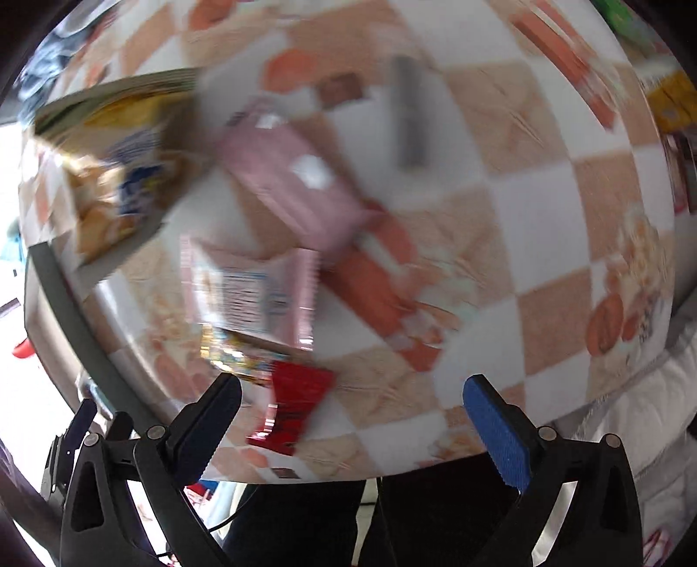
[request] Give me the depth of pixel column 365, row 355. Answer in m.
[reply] It's about 0.150 meters away.
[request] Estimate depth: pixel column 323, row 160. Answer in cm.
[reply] It's roughly 11.2 centimeters from the lens.
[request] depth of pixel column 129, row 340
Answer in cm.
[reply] Somewhere near 17.2 centimeters.
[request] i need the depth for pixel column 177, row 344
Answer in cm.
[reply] 16.4 centimeters.
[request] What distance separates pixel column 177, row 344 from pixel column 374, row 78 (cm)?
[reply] About 20.6 centimeters apart.
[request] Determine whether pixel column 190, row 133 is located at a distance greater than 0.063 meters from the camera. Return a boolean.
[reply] true
